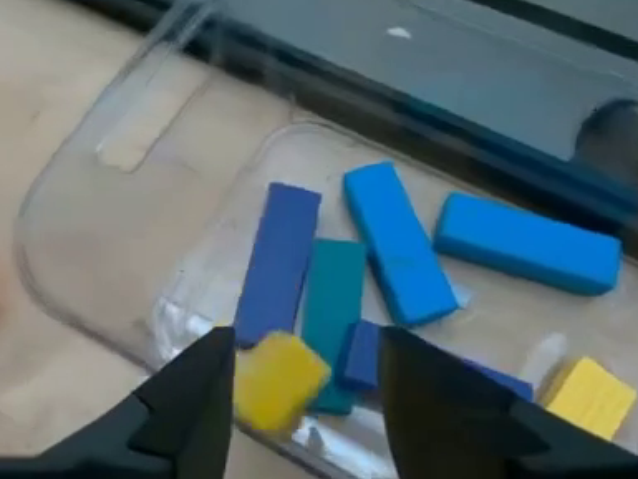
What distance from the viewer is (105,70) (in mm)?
294

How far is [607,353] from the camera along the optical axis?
0.25 m

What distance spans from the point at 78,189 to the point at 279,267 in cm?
11.5

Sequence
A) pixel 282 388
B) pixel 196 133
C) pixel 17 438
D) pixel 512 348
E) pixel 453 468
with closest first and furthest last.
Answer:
pixel 453 468 → pixel 282 388 → pixel 17 438 → pixel 512 348 → pixel 196 133

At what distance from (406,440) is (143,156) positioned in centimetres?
22.5

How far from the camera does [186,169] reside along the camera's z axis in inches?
10.69

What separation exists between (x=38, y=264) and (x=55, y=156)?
6.1 centimetres

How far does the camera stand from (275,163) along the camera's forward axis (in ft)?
0.91

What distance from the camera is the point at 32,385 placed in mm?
221

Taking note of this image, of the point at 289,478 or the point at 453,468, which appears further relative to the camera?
the point at 289,478

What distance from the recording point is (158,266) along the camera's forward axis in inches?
9.80

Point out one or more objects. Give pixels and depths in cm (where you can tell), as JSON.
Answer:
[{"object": "yellow plastic brick", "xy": [277, 382], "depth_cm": 14.5}, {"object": "clear plastic tray", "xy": [78, 219]}]

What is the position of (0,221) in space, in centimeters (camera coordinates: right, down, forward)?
(-15.9, -0.9, 25.2)

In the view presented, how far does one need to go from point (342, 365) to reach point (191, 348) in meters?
0.13

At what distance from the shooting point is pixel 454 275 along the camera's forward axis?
0.26m

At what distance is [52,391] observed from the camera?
221 mm

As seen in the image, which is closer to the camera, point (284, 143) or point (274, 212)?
point (274, 212)

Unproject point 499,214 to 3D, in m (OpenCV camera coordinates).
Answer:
(0.080, -0.011, 0.252)
